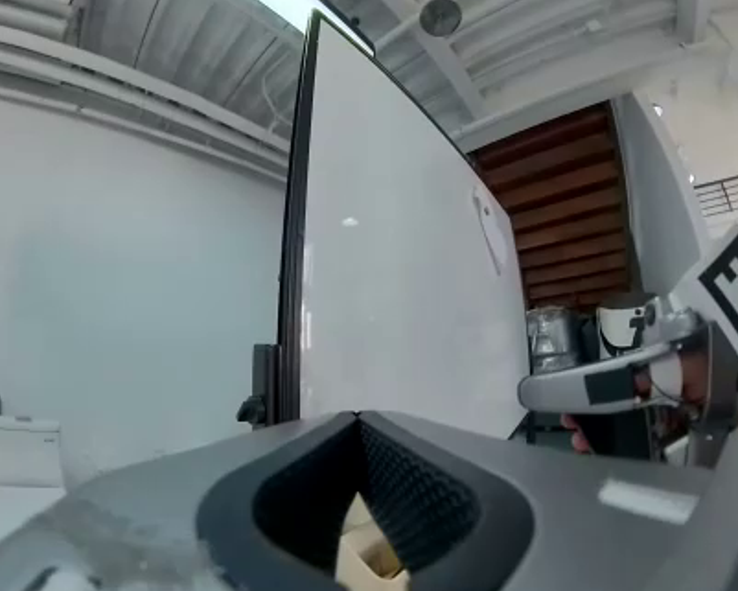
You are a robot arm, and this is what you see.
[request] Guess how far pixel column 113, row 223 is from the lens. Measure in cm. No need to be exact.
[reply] 128 cm
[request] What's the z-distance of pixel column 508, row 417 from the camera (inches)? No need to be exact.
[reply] 32 in
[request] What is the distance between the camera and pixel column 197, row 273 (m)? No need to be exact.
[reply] 1.71 m
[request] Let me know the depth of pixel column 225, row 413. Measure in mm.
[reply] 1701 mm
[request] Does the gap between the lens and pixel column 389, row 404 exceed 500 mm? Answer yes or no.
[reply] no
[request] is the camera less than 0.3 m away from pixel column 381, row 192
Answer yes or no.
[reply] no
